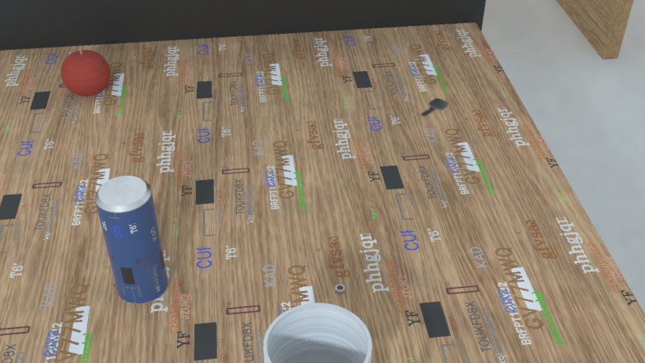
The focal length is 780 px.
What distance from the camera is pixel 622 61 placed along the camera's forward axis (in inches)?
99.64

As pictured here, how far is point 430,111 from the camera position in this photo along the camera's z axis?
1.072 meters

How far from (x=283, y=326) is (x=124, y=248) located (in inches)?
7.45

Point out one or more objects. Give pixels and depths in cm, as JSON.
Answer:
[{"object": "key", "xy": [435, 106], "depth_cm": 108.1}, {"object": "can", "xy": [132, 238], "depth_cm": 74.0}]

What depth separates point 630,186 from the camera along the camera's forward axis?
2.037 meters

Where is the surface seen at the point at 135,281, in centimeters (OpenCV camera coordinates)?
(-18.7, 10.1, 77.6)

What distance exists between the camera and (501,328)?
30.59 inches

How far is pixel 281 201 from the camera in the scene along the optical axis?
92.8cm

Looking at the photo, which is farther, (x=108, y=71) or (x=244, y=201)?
(x=108, y=71)

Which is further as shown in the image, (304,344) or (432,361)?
(432,361)

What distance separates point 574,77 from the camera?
8.056 feet

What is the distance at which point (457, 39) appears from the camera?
123.3 cm

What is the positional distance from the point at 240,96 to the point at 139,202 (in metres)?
0.411

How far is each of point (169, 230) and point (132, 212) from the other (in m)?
0.169

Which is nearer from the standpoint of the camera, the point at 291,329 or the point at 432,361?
the point at 291,329

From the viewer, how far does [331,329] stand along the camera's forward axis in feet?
2.225

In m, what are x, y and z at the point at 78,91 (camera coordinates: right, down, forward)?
(-0.339, -0.126, 1.078)

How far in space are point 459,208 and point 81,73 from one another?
0.545 meters
